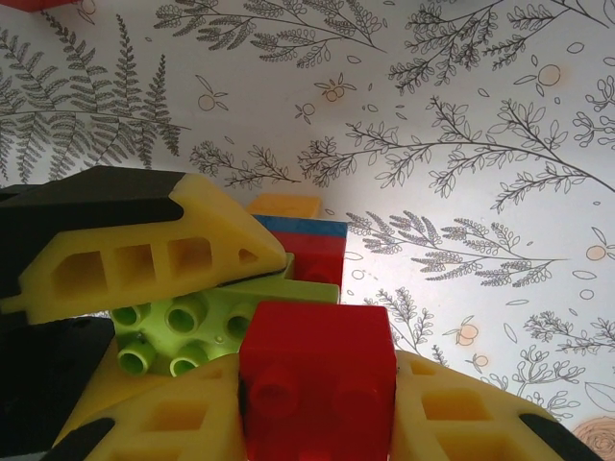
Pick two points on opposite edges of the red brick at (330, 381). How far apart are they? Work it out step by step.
Real size ~ 3.1 cm
Edges: (241, 381), (395, 381)
Apparent size = 395 - 241 = 154 px
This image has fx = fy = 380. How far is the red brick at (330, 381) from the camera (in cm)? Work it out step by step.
Distance = focal length * real size / apparent size = 380 * 3.1 / 154 = 7.6 cm
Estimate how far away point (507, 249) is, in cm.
19.0
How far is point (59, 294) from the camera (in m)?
0.08
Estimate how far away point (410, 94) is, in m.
0.17
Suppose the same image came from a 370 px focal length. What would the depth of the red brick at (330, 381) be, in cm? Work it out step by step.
Distance = focal length * real size / apparent size = 370 * 3.1 / 154 = 7.4 cm
